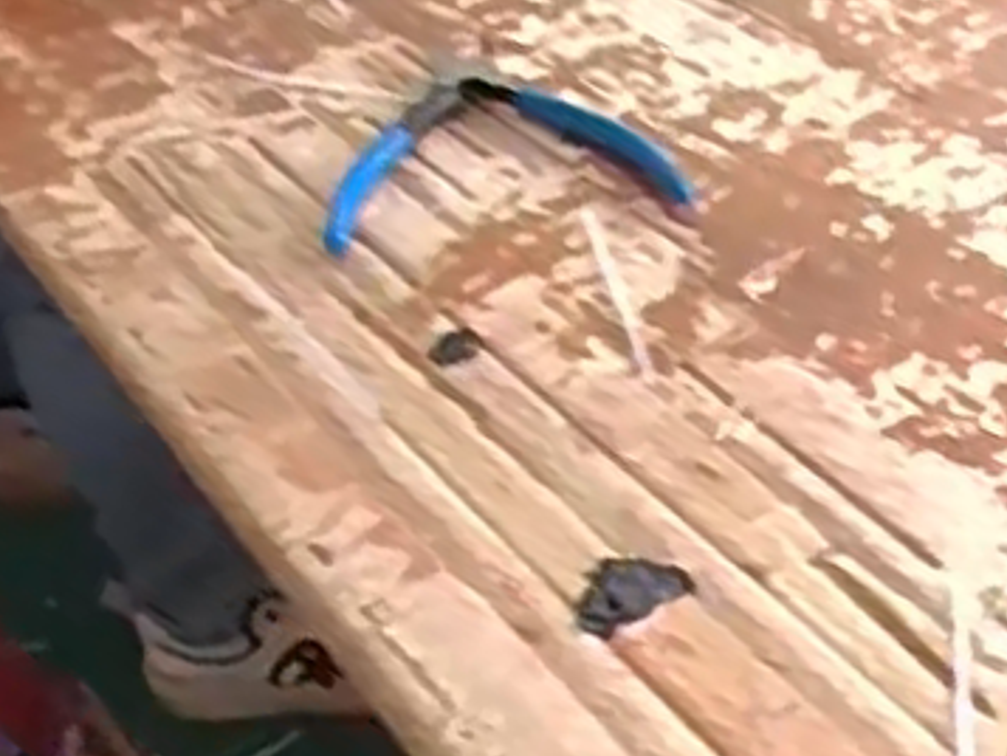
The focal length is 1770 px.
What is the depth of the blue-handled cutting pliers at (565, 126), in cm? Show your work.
Opposite edges: (321, 237), (693, 185)
Physical size across the line of sight ≈ 14.1 cm
Apparent size = √((693 − 321)² + (237 − 185)²) = 376 px
Distance = focal length × physical size / apparent size = 1770 × 14.1 / 376 = 66.4 cm
